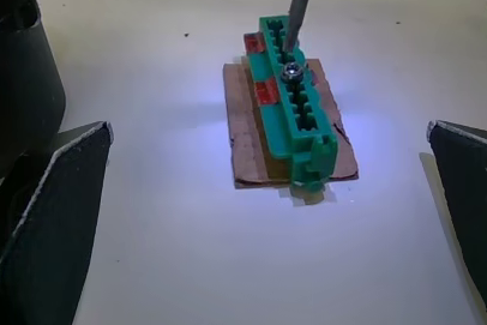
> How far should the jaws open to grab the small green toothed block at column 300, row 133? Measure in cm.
1.3 centimetres
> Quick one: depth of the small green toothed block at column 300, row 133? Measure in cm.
9.5 centimetres
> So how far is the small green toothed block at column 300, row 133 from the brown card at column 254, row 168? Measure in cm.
1.6 centimetres
